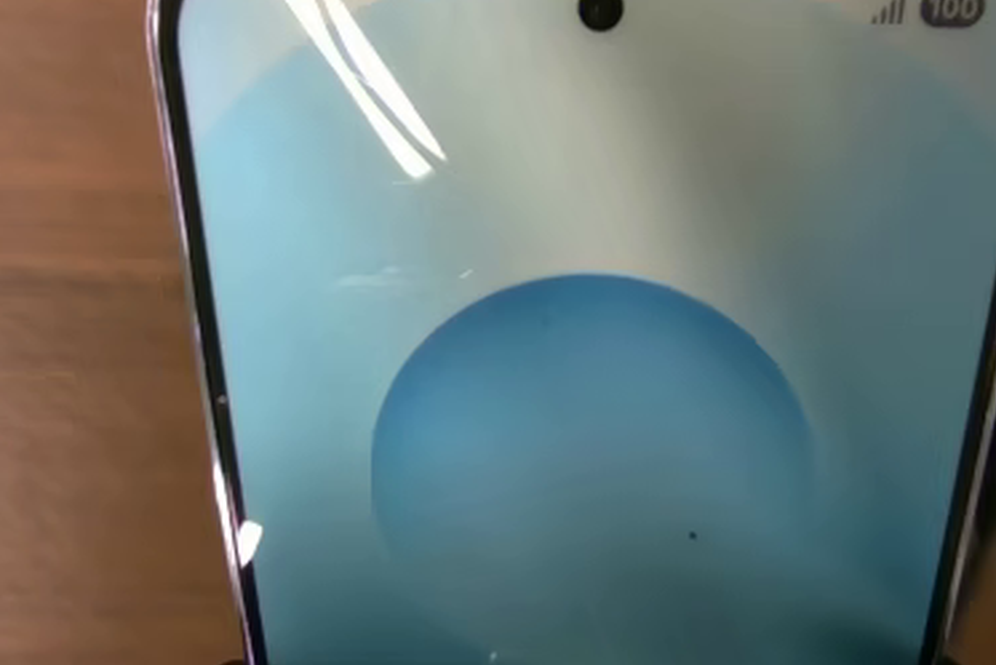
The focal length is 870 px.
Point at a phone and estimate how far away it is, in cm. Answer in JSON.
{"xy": [604, 174], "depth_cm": 7.2}
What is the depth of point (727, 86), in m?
0.07
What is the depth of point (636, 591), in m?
0.09
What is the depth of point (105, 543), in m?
0.13
